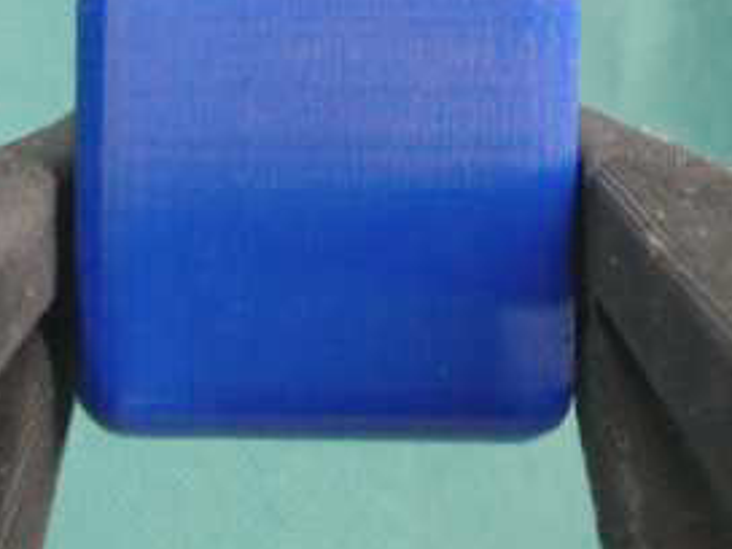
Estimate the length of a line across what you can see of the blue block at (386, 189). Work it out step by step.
Actual size ≈ 3.9 cm
Opposite edges: (79, 189), (574, 189)
Size in pixels = 574 − 79 = 495 px
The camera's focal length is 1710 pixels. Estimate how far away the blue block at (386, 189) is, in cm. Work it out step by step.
Distance from the camera = focal length × actual size / size in pixels = 1710 × 3.9 / 495 = 13.5 cm
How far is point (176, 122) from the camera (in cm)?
13.4
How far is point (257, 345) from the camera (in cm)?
13.3
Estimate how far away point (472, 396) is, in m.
0.133
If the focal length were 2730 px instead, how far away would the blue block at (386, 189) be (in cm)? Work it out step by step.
Distance from the camera = focal length × actual size / size in pixels = 2730 × 3.9 / 495 = 21.5 cm
